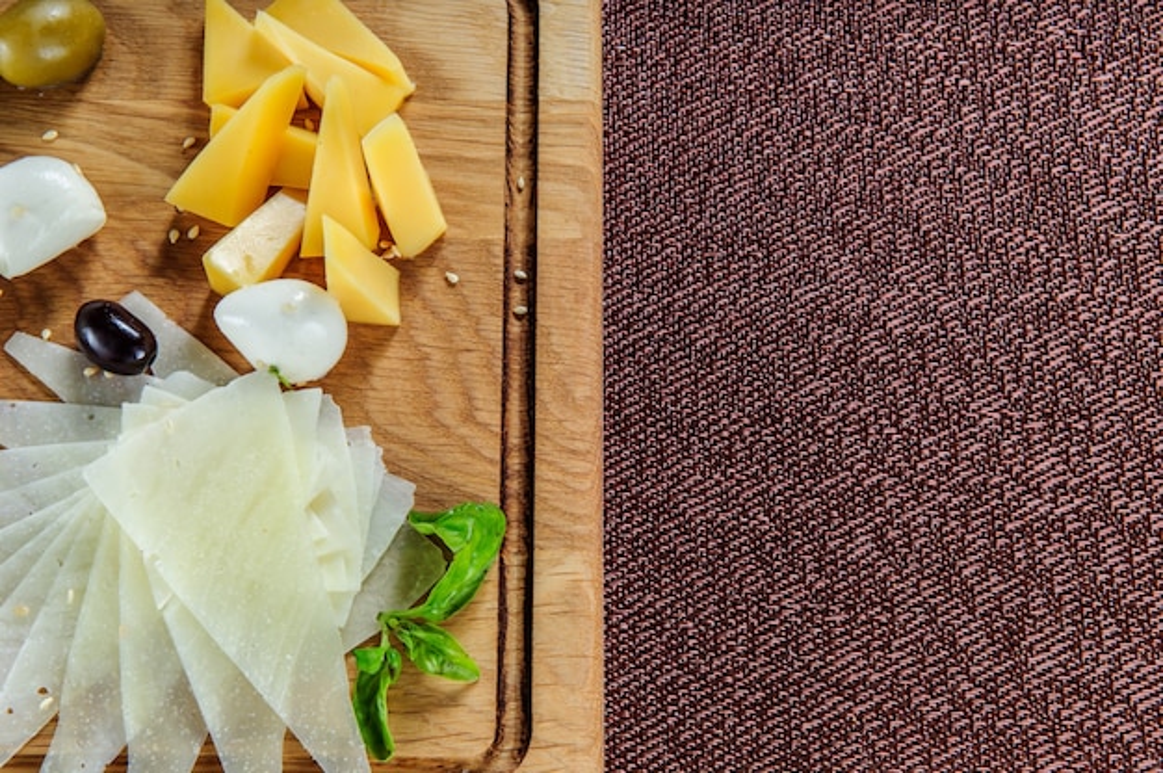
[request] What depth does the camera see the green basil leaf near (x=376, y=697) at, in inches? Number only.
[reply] 19.7
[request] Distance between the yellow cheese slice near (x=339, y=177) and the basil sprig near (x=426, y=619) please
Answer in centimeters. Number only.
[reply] 11.8
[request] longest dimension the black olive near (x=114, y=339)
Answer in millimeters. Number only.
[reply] 24
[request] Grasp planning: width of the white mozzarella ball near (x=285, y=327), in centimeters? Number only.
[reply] 2.4
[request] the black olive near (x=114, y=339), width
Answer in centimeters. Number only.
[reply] 1.6
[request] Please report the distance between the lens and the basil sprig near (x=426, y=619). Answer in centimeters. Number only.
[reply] 51.1
